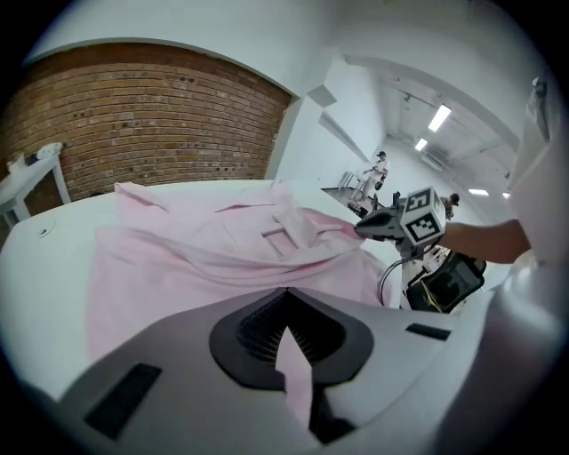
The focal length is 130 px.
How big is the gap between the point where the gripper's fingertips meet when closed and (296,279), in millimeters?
90

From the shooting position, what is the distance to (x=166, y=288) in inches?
4.66

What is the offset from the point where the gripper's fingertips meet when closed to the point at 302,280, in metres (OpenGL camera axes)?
(0.021, -0.034, -0.087)

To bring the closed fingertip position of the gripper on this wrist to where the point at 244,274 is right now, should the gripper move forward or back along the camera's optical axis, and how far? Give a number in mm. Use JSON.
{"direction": "forward", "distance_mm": 64}

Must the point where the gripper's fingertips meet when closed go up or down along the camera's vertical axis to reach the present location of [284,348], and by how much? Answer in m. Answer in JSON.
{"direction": "down", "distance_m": 0.090}

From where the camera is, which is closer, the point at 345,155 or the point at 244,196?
the point at 244,196

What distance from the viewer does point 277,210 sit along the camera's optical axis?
35.3 centimetres

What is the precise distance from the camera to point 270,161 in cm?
165.1

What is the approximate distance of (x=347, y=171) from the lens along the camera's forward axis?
3999 millimetres

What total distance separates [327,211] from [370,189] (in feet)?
14.240

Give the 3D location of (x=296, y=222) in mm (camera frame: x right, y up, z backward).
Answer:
(29, 3, -317)

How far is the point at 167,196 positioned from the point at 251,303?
307mm

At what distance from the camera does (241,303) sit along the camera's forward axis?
0.242 feet

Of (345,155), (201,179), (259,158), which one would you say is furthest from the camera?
(345,155)

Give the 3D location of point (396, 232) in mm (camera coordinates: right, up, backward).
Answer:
(225, -17, -224)

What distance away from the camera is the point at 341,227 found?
32.6 centimetres

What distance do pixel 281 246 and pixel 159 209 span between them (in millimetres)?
250

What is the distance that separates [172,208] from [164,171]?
113.4 centimetres

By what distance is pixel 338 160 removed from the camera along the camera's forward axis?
304.1 centimetres

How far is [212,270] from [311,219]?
0.245m

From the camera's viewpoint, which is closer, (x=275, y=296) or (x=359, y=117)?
(x=275, y=296)

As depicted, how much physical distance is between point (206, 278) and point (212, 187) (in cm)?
27.7

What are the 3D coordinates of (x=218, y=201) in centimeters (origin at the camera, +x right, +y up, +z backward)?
(-15.1, 5.2, -28.8)

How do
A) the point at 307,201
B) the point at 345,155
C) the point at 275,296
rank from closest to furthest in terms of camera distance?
the point at 275,296 < the point at 307,201 < the point at 345,155

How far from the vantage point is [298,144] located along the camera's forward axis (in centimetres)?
155.0

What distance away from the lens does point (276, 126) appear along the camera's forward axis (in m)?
1.381

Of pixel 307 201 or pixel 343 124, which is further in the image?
pixel 343 124
